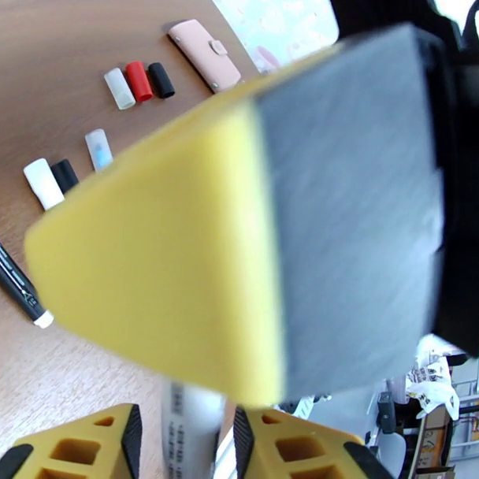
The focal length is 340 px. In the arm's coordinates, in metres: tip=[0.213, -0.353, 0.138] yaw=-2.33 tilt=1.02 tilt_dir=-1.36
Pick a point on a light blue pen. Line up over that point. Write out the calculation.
Light blue pen: at (96, 140)
Going straight down, the gripper lands at: (49, 373)
Gap right in the picture ≈ 0.012 m
Gap up in the picture ≈ 0.163 m
Picture right, in the arm's axes = (cos(yaw), sin(yaw)) = (cos(-2.33), sin(-2.33)) = (-0.688, -0.725)
Picture up, in the arm's axes = (-sin(yaw), cos(yaw)) = (0.725, -0.688)
Move = gap right · picture right + gap up · picture up = 0.012 · (-0.688, -0.725) + 0.163 · (0.725, -0.688) = (0.110, -0.121) m
New position = tip + move = (0.213, -0.353) + (0.110, -0.121) = (0.323, -0.474) m
Distance to move = √(0.110² + (-0.121)²) = 0.164 m
Lined up already (within 0.02 m)? 0.164 ≥ 0.02, so no
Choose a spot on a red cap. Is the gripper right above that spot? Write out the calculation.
Red cap: at (138, 80)
Going straight down, the gripper lands at: (49, 373)
Gap right in the picture ≈ 0.039 m
Gap up in the picture ≈ 0.242 m
Picture right, in the arm's axes = (cos(yaw), sin(yaw)) = (cos(-2.33), sin(-2.33)) = (-0.688, -0.725)
Picture up, in the arm's axes = (-sin(yaw), cos(yaw)) = (0.725, -0.688)
Move = gap right · picture right + gap up · picture up = 0.039 · (-0.688, -0.725) + 0.242 · (0.725, -0.688) = (0.149, -0.195) m
New position = tip + move = (0.213, -0.353) + (0.149, -0.195) = (0.362, -0.548) m
Distance to move = √(0.149² + (-0.195)²) = 0.245 m
Lined up (within 0.02 m)? 0.245 ≥ 0.02, so no
